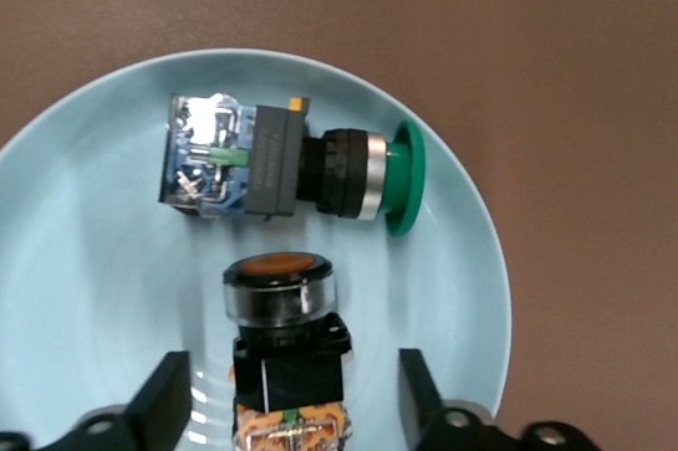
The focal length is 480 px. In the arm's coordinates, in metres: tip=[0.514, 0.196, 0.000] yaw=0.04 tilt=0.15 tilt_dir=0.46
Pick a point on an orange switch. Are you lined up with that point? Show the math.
Orange switch: pixel (285, 363)
Spot straight below the gripper: (296, 369)
Gap right in the image ≈ -0.005 m
Gap up in the image ≈ 0.010 m
Image right, in the arm's axes = (cos(yaw), sin(yaw)) = (cos(0.04), sin(0.04)) = (0.999, 0.040)
Image up, in the arm's axes = (-sin(yaw), cos(yaw)) = (-0.040, 0.999)
Move = gap right * image right + gap up * image up = -0.005 * (0.999, 0.040) + 0.010 * (-0.040, 0.999) = (-0.005, 0.010) m
New position = tip + move = (0.514, 0.196) + (-0.005, 0.010) = (0.509, 0.206) m
Length of the move = sqrt((-0.005)^2 + 0.010^2) = 0.011 m
Lined up (within 0.02 m)? 0.011 < 0.02, so yes
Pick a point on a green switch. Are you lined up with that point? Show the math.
Green switch: pixel (285, 162)
Spot straight below the gripper: (296, 369)
Gap right in the image ≈ -0.003 m
Gap up in the image ≈ 0.071 m
Image right, in the arm's axes = (cos(yaw), sin(yaw)) = (cos(0.04), sin(0.04)) = (0.999, 0.040)
Image up, in the arm's axes = (-sin(yaw), cos(yaw)) = (-0.040, 0.999)
Move = gap right * image right + gap up * image up = -0.003 * (0.999, 0.040) + 0.071 * (-0.040, 0.999) = (-0.006, 0.071) m
New position = tip + move = (0.514, 0.196) + (-0.006, 0.071) = (0.508, 0.267) m
Length of the move = sqrt((-0.006)^2 + 0.071^2) = 0.071 m
Lined up (within 0.02 m)? 0.071 >= 0.02, so no
